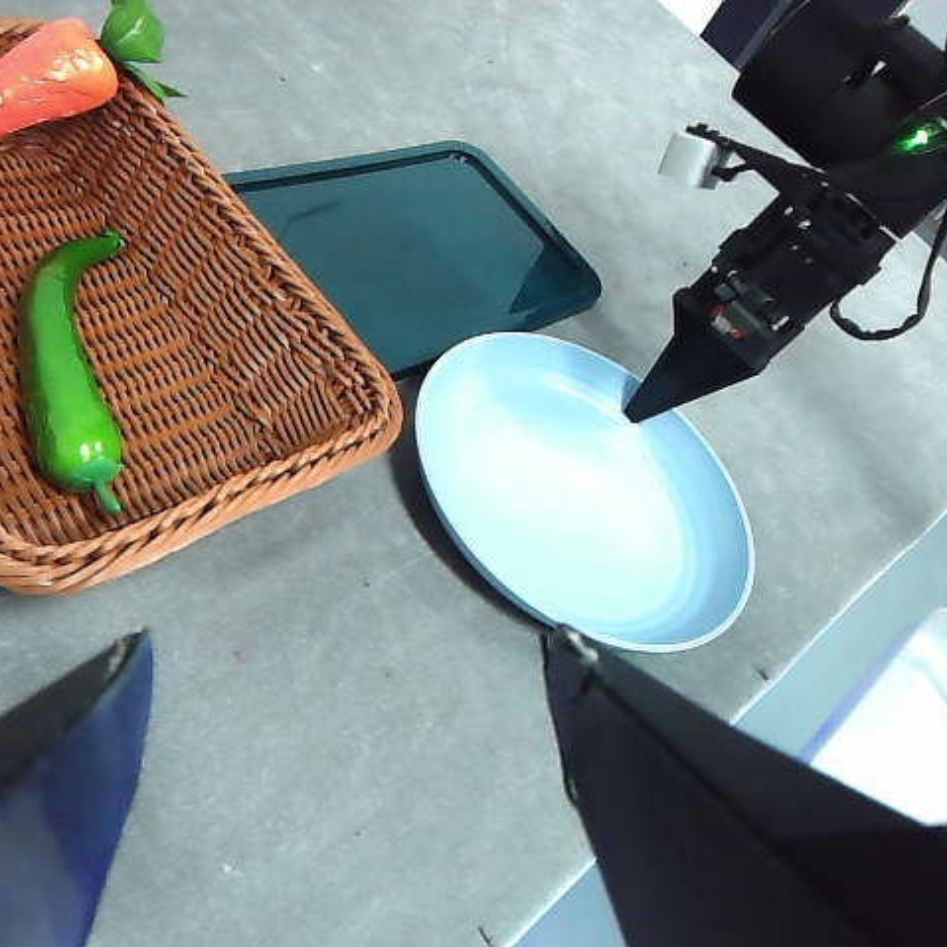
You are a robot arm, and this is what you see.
In a left-to-right scan of the image, is the dark-green pepper at 62,378 met after or before the midpoint? Answer: before
Which thirds line would the wicker basket at 299,424 have to cross the centre of the frame to reach: right or left? Answer: right
If this photo were rotated 90 degrees clockwise, would the wicker basket at 299,424 end up nearer the bottom or top? Answer: top
